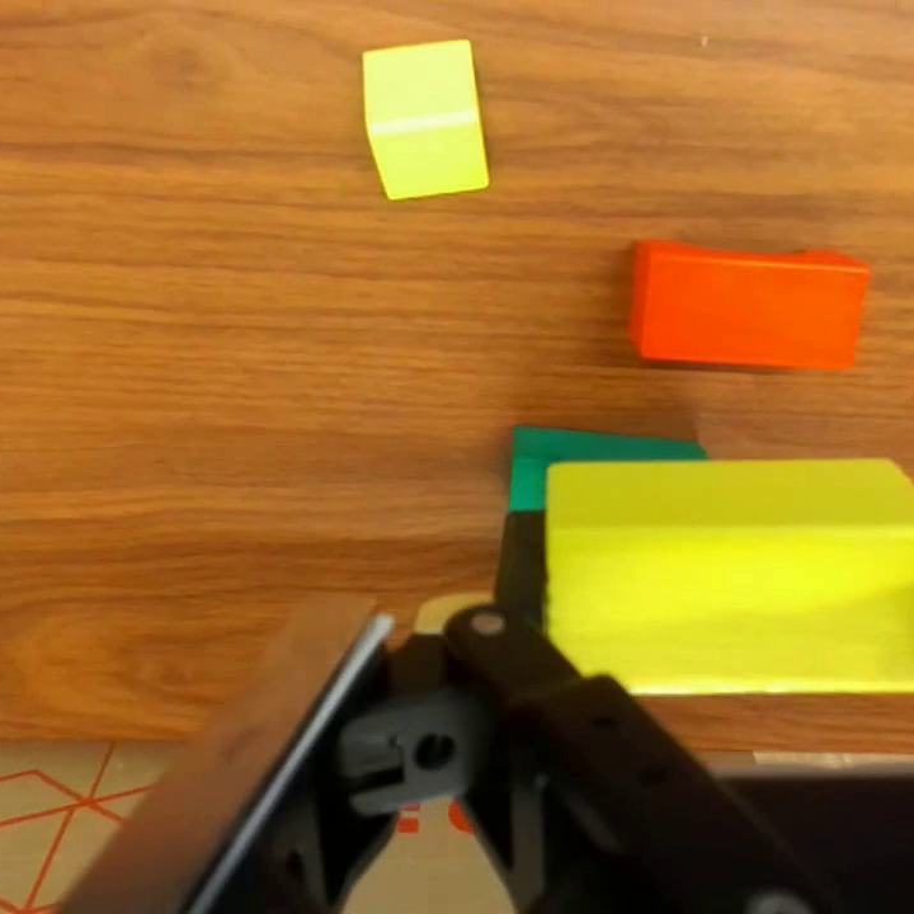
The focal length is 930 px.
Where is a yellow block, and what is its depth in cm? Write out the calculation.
Pixel: (748, 573)
Edges: (747, 461), (750, 690)
Size in pixels = sqrt((750 - 747)^2 + (690 - 461)^2) = 229 px
Real size: about 3.8 cm
Distance = focal length * real size / size in pixels = 930 * 3.8 / 229 = 15.4 cm
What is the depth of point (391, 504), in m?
0.297
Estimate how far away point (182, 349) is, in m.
0.276
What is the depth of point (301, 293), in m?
0.273
